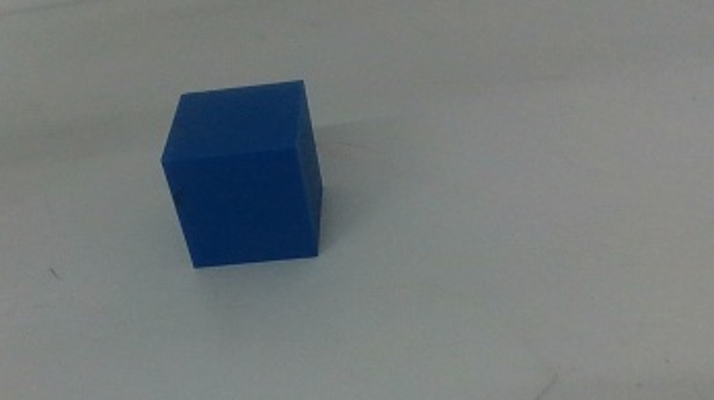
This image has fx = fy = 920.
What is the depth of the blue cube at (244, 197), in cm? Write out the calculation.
Actual size ~ 7.0 cm
Edges: (232, 89), (252, 263)
Apparent size = sqrt((252 - 232)**2 + (263 - 89)**2) = 175 px
Distance from the camera = focal length * actual size / apparent size = 920 * 7.0 / 175 = 36.8 cm
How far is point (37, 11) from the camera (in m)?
0.630
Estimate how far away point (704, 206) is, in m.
0.344
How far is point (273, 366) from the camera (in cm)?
31.7
